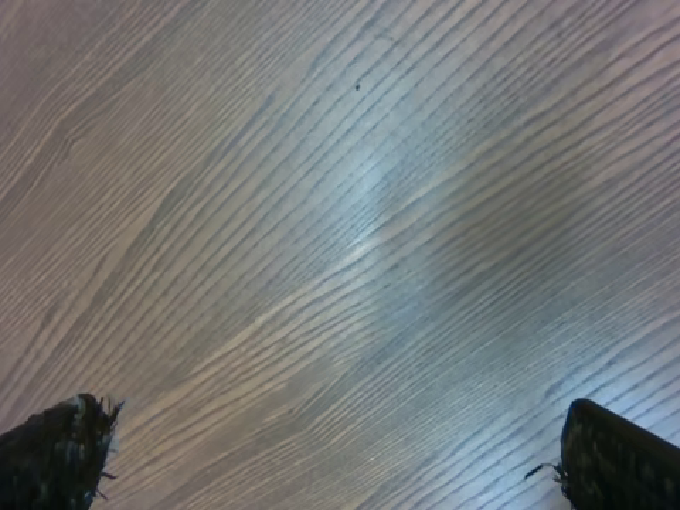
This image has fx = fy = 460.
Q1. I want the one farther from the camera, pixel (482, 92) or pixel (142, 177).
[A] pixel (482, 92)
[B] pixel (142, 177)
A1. B

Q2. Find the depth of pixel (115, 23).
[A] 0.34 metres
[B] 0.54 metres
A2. A

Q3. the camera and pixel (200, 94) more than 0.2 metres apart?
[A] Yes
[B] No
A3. A

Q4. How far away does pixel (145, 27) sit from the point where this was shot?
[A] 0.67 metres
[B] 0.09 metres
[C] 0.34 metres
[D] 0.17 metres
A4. C

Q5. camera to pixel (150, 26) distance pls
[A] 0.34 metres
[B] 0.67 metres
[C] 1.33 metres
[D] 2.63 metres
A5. A

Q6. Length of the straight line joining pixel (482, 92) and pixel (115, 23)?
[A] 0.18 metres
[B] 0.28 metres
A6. B

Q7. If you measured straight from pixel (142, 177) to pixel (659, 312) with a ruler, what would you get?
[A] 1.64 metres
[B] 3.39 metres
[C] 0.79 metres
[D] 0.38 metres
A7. D

